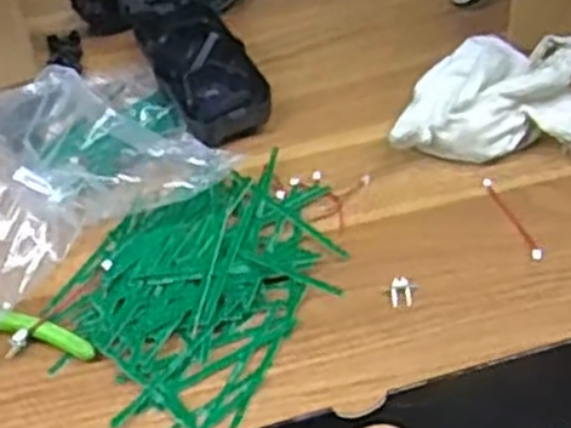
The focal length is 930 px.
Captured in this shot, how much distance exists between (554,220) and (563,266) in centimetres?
2.9

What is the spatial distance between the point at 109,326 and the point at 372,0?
288mm

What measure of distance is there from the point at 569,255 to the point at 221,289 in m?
0.176

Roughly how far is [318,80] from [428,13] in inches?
3.64

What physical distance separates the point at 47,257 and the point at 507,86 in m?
0.248

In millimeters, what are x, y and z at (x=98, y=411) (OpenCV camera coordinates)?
(-86, 92, 433)

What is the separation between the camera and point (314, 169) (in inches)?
20.25

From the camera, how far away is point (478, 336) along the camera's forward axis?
43.8cm

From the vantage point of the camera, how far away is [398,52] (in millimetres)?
577

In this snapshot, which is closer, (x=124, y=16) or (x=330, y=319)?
(x=330, y=319)

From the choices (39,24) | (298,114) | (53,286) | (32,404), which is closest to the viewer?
(32,404)

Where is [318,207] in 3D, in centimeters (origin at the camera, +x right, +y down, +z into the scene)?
(1.8, -0.3, 49.9)

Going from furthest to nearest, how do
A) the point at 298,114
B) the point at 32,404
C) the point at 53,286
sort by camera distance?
the point at 298,114 → the point at 53,286 → the point at 32,404

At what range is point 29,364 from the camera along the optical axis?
0.453 metres

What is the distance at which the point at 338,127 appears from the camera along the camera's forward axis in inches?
21.14

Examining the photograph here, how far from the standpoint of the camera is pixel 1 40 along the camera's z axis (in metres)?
0.565

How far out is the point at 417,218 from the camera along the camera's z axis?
19.33 inches

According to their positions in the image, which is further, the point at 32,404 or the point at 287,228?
the point at 287,228

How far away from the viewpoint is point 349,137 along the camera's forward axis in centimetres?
52.9

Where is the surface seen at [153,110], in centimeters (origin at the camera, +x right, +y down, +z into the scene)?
(-7.7, -6.0, 55.4)

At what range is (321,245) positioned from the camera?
1.578 ft

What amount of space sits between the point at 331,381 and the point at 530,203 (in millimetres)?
147

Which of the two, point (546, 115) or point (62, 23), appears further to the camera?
point (62, 23)
